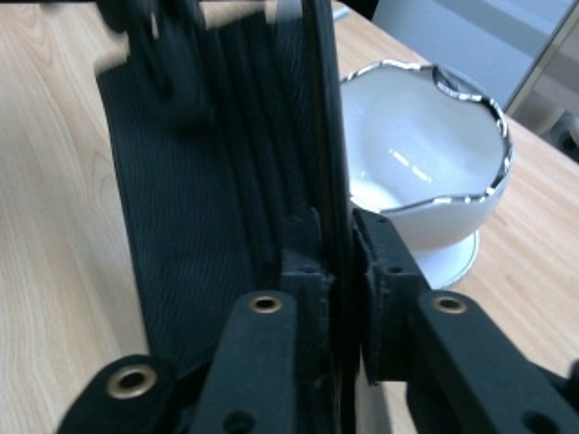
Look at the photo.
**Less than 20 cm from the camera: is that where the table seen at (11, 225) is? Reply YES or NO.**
NO

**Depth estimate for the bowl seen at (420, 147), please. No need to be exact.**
about 29 cm

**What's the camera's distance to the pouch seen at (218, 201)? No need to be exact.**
about 18 cm

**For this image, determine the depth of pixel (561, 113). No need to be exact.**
about 161 cm

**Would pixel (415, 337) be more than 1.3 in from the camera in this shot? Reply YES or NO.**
YES

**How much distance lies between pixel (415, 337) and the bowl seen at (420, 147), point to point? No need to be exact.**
about 24 cm

